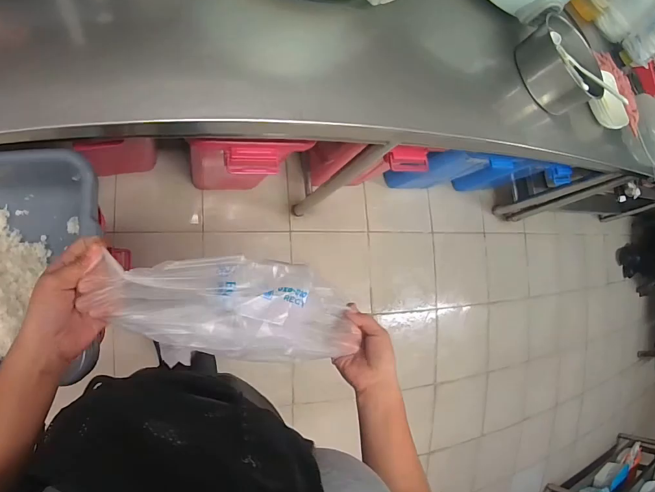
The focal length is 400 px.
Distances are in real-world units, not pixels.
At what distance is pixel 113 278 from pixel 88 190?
277 millimetres

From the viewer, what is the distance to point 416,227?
1.584 metres

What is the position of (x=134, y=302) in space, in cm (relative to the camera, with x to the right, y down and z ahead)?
(-17.6, 5.4, 33.7)

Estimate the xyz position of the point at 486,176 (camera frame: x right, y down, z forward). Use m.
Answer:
(0.698, -0.280, 1.603)

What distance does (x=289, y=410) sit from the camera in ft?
4.336

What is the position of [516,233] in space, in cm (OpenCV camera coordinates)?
(93.5, -5.2, 179.7)

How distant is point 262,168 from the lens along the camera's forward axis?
853 mm

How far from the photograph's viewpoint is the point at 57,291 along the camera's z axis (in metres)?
0.283

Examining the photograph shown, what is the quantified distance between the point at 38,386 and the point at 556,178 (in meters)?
1.459

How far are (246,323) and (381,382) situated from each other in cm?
20.0

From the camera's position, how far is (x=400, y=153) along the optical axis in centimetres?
98.2

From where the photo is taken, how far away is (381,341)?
0.496 m

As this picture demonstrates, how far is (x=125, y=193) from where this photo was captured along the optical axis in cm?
122.6

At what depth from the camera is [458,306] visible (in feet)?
5.273

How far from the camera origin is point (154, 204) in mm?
1247
